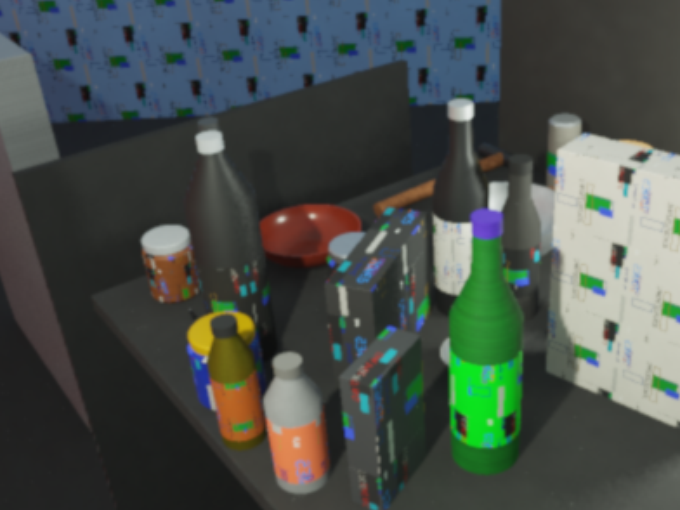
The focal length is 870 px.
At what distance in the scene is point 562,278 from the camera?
1.01 meters

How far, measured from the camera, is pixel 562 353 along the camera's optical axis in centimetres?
105.8

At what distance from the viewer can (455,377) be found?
903 millimetres

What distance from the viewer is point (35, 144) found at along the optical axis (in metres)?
2.03

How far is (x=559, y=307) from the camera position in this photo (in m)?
1.03

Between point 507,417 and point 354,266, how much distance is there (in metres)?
0.27

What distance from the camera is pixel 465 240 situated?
114.7cm

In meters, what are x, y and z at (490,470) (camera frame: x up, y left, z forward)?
(-0.237, -0.165, 0.941)

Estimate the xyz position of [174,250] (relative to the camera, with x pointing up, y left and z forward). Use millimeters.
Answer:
(6, 239, 1265)

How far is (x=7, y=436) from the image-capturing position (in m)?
2.46

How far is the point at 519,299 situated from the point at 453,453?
288mm

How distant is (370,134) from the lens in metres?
1.86

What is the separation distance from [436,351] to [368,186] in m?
0.82

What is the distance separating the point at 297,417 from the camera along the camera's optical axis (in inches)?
35.09

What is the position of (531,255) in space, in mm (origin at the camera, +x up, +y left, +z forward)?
(-1, -254, 1142)
